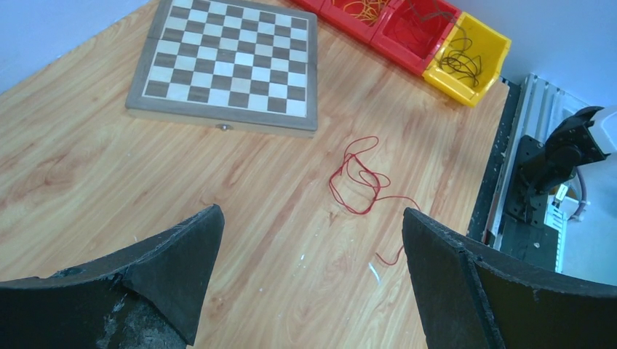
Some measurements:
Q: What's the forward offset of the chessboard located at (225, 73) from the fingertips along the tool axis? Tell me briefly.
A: About 15.0 inches.
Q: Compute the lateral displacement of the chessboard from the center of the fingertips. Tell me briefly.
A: Maybe 5.8 inches to the left.
